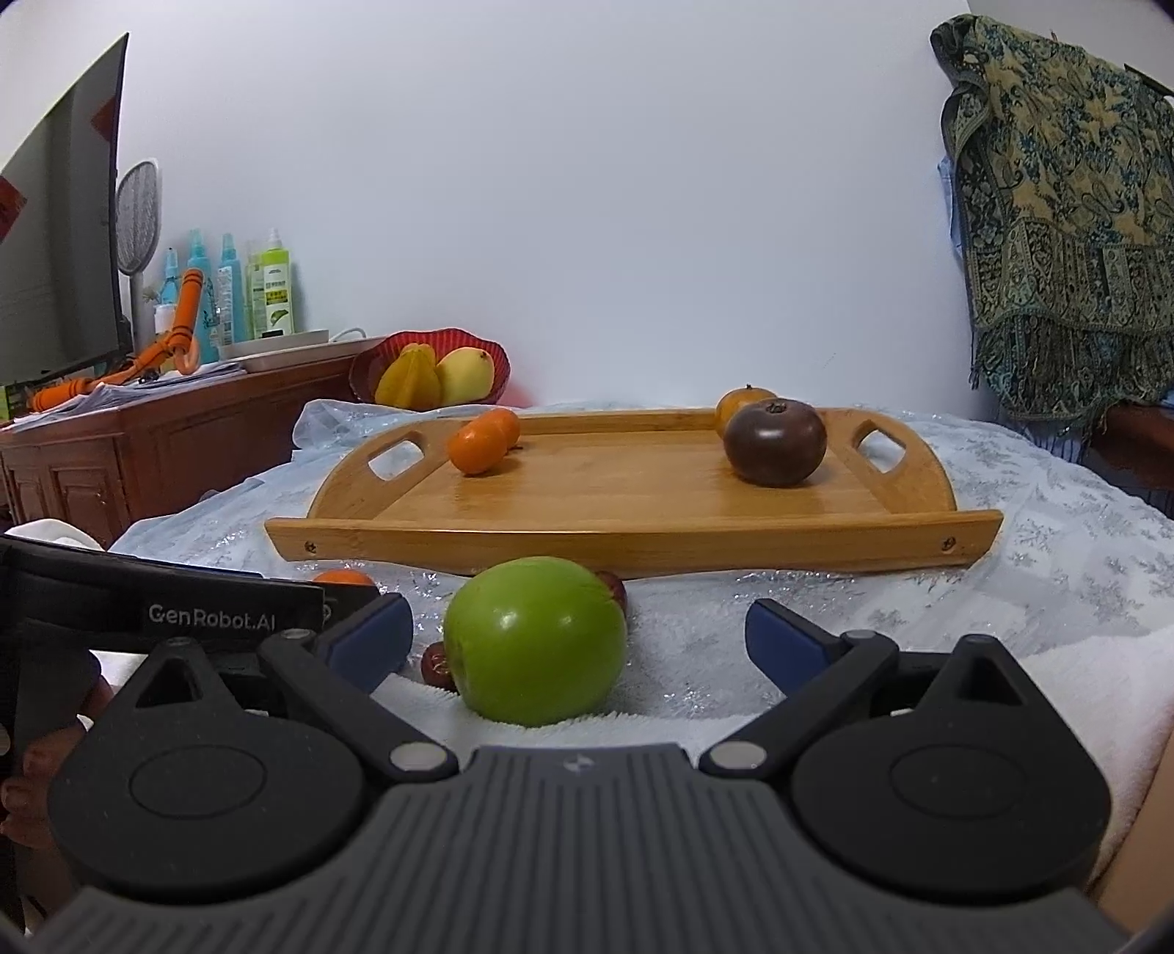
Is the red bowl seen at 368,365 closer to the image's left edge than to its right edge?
Yes.

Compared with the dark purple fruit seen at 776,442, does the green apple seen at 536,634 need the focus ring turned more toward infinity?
No.

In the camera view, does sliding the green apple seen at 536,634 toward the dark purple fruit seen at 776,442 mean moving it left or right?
Right.

